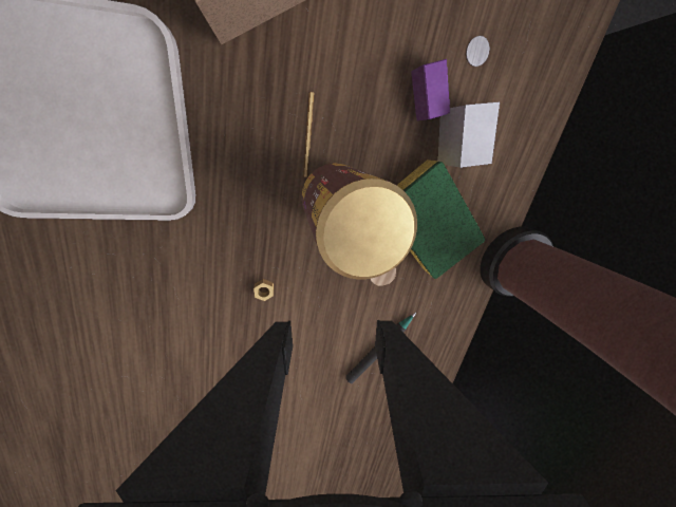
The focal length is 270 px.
Is the marker at (372, 355) further away from the camera than point (579, 402)?
No.
Is the tray at (91, 113) further away from the camera than the can at (358, 221)?
Yes.
Is point (349, 121) further away from the camera than the nut at (261, 294)?
No.
Is the sponge at (439, 219) further away from the camera than the block at (468, 134)?
Yes.
